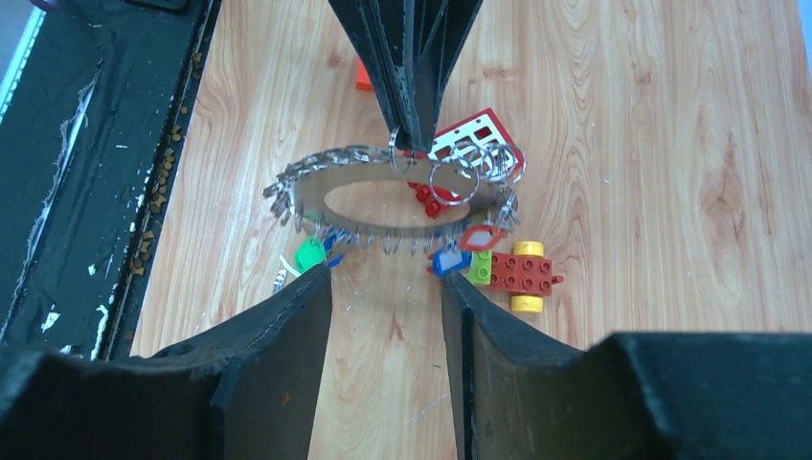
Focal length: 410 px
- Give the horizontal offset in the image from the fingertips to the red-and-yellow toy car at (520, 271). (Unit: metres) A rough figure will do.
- 0.11 m to the right
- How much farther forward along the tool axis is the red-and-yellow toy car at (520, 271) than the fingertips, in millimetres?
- 115 mm
